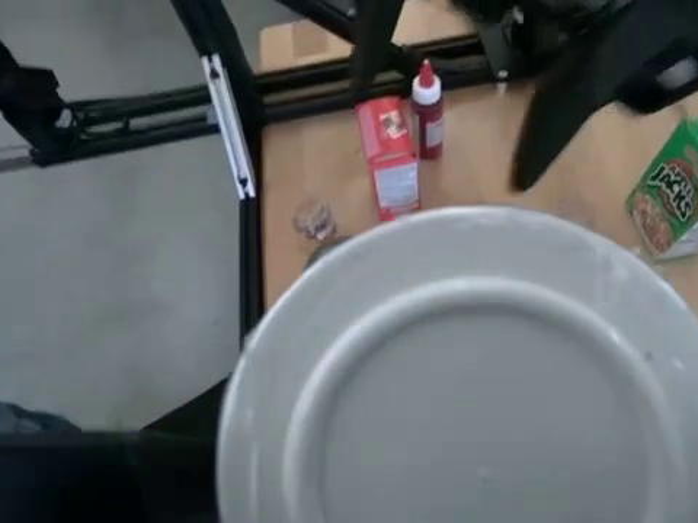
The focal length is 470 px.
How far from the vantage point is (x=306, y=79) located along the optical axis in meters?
0.61

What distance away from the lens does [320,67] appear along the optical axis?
0.61 m

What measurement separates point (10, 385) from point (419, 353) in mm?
1752

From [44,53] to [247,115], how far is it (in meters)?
2.15

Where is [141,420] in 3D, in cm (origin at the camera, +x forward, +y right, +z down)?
(133.1, -56.5, 43.6)

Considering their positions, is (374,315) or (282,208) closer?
(374,315)

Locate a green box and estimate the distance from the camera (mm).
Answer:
[690, 180], 362 mm

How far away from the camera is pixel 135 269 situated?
5.161 feet

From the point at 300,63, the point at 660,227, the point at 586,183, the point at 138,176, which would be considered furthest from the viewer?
the point at 138,176

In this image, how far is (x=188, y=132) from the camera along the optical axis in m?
0.60

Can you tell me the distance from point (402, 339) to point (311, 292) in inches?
0.51

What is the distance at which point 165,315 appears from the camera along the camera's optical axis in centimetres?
147.3

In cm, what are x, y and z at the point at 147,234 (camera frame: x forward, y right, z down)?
(163.3, -67.3, -9.1)

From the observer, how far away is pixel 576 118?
0.502 ft

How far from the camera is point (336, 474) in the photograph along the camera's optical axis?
0.06 metres

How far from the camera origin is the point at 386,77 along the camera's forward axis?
0.58m

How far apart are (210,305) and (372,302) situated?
4.831 feet

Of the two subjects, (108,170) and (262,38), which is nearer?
(262,38)
